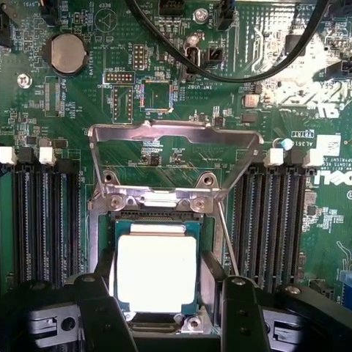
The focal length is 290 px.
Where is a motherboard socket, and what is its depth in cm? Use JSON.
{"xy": [152, 215], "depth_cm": 16.1}
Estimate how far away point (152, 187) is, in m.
0.16
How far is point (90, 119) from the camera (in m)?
0.16
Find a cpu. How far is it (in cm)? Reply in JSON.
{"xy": [156, 273], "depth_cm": 14.6}
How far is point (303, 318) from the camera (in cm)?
9.1
